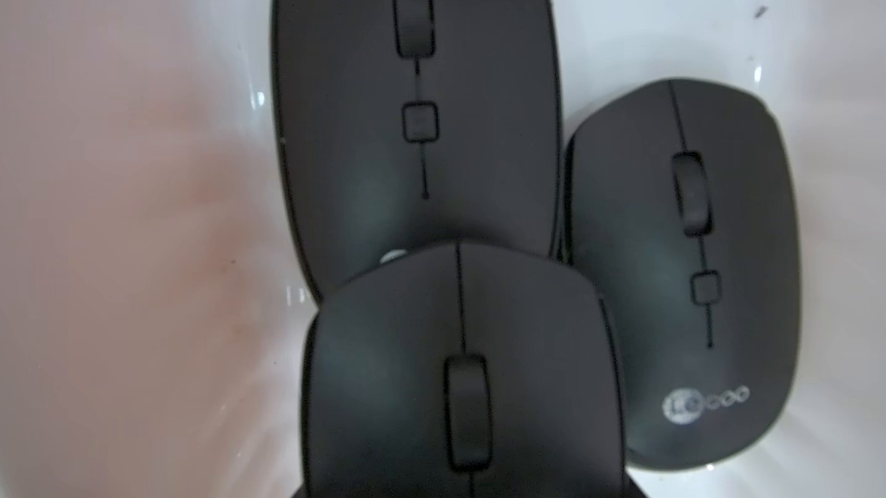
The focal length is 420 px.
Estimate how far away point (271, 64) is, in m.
0.078
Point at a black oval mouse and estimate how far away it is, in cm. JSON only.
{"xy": [682, 205], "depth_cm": 8.7}
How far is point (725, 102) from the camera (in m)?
0.087
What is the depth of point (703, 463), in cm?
10.2
